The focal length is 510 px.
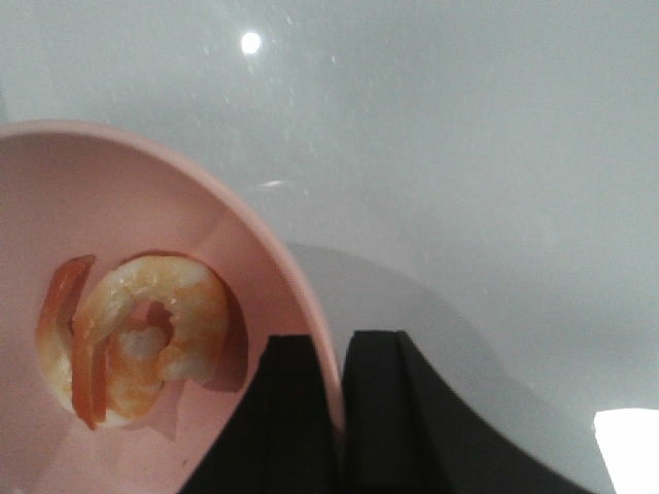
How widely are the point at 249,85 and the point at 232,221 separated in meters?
0.07

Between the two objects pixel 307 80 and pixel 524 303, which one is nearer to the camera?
pixel 524 303

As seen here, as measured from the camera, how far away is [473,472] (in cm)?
6.7

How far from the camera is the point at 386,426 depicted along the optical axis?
0.279 ft

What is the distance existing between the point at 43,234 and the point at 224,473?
0.10 meters

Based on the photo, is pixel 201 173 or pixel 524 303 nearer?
pixel 524 303

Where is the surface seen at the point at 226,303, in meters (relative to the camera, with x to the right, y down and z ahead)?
(-0.028, 0.019, 0.143)

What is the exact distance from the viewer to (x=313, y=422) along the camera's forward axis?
0.09 m

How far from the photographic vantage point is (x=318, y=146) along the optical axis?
6.69 inches

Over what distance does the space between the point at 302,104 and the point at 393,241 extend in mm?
56

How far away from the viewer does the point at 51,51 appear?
0.20 meters

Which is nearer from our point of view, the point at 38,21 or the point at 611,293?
the point at 611,293

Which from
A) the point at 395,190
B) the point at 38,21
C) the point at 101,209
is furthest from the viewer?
the point at 38,21

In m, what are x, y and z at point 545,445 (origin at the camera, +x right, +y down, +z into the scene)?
(0.064, 0.061, 0.149)

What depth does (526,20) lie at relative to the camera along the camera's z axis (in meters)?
0.15

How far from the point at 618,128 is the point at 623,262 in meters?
0.04

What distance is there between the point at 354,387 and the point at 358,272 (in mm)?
73

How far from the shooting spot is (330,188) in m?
0.17

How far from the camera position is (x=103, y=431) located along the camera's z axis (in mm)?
150

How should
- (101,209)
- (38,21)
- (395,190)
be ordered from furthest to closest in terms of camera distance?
(38,21) > (395,190) > (101,209)

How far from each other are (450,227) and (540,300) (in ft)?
0.11

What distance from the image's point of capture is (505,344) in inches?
5.99

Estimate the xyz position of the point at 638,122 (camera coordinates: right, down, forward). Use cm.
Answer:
(8.6, -3.1, 14.2)
